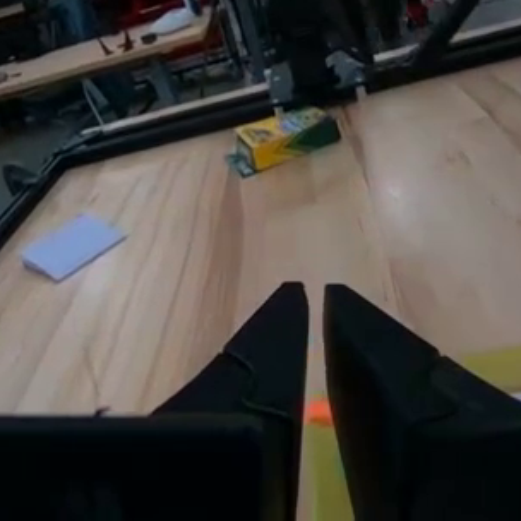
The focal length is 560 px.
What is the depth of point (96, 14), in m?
3.524
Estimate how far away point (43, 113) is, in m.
4.069
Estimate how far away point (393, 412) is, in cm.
6.7
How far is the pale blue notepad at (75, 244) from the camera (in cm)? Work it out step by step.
Real size ≈ 8.2 cm
Endpoints: (33, 268), (108, 226)
Apparent size = √((108 - 33)² + (268 - 226)²) = 86 px
Depth = focal length × real size / apparent size = 560 × 8.2 / 86 = 53.4 cm
